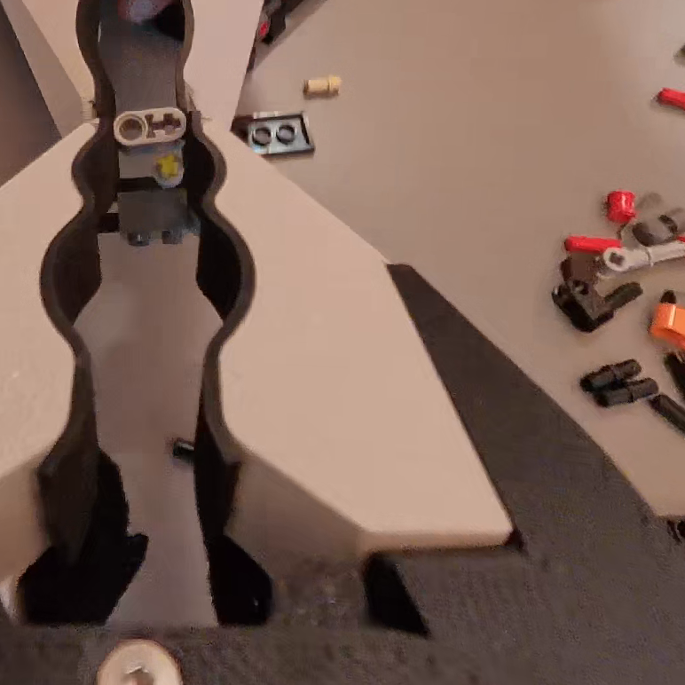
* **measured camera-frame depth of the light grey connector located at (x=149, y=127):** 5.4 in
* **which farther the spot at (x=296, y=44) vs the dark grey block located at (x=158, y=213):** the spot at (x=296, y=44)
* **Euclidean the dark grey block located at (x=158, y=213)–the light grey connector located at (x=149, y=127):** 0.8 in
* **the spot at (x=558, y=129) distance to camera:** 10.3 in
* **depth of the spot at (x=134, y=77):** 8.9 in
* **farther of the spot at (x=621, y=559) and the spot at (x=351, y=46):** the spot at (x=351, y=46)
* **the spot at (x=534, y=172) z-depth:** 10.0 in
